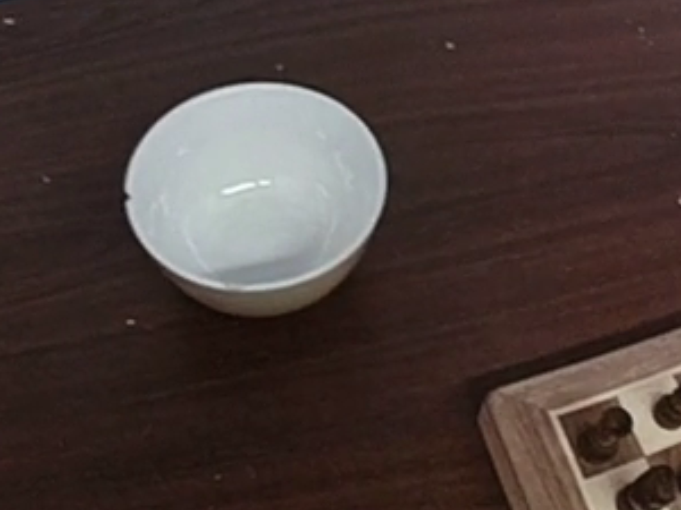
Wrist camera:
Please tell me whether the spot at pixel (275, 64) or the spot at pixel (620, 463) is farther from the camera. The more distant is the spot at pixel (275, 64).
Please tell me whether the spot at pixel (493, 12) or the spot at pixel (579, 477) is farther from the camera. The more distant is the spot at pixel (493, 12).
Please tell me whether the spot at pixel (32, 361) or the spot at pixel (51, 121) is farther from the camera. The more distant is the spot at pixel (51, 121).
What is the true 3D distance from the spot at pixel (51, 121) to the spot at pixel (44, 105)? About 1.7 cm apart.
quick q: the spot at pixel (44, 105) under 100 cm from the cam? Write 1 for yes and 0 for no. 1
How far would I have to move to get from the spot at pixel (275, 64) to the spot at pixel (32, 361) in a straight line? Approximately 23.4 cm.
